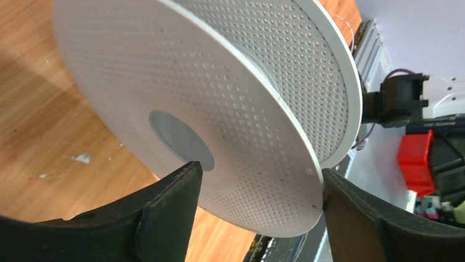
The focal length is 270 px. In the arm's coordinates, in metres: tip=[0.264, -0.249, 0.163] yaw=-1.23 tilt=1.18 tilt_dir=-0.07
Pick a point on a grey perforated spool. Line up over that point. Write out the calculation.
Grey perforated spool: pixel (271, 19)
Going straight down, the gripper lands at: (259, 169)
Error right in the picture: about -0.012 m (measured in the arm's xy plane; from this camera angle, the point appears right of the landing spot)
Error up in the picture: about 0.077 m
Picture right, in the arm's axes = (cos(yaw), sin(yaw)) = (cos(-1.23), sin(-1.23)) = (0.334, -0.942)
Picture up, in the arm's axes = (-sin(yaw), cos(yaw)) = (0.942, 0.334)
Move = error right * picture right + error up * picture up = -0.012 * (0.334, -0.942) + 0.077 * (0.942, 0.334) = (0.069, 0.037) m
Goal = tip + move = (0.264, -0.249) + (0.069, 0.037) = (0.333, -0.212) m
Length of the move = sqrt(0.069^2 + 0.037^2) = 0.078 m
Already lined up (within 0.02 m)? 0.078 >= 0.02, so no
